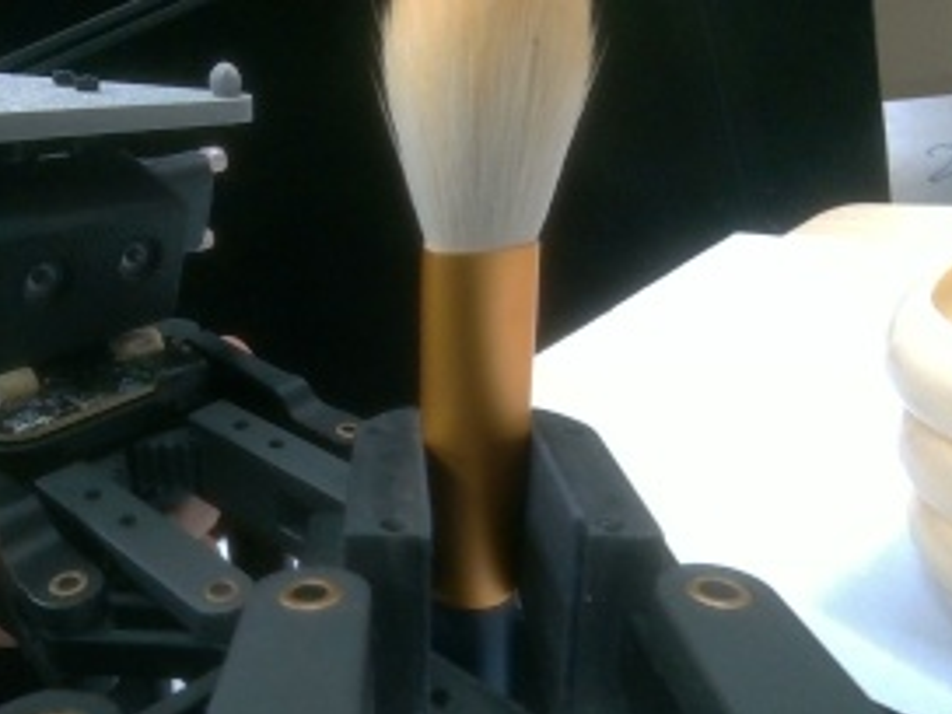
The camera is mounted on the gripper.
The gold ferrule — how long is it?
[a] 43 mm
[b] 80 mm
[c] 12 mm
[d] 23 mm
a
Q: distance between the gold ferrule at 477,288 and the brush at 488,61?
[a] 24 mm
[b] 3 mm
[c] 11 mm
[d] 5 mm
a
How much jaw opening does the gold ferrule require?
13 mm
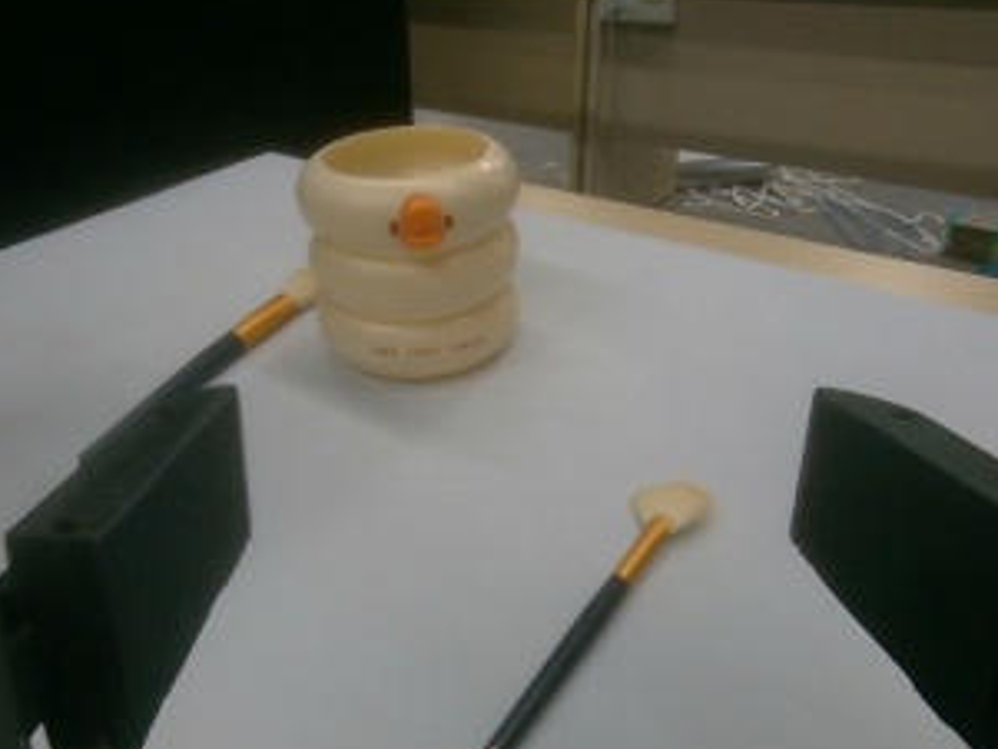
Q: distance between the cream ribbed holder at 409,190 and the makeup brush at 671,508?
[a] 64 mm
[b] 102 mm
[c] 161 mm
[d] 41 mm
c
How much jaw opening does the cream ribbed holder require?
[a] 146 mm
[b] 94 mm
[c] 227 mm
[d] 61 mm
b
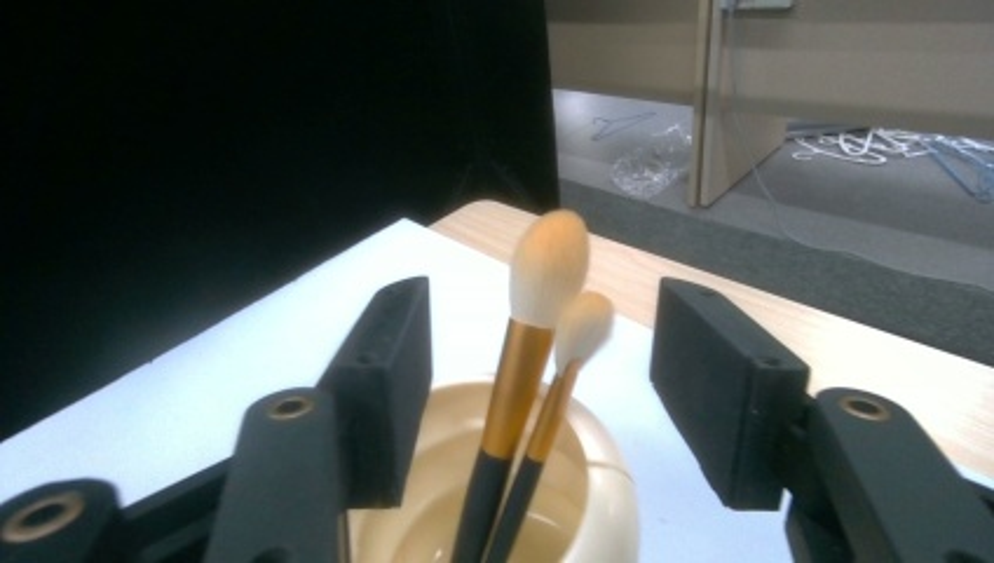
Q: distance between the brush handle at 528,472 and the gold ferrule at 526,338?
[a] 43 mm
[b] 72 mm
a
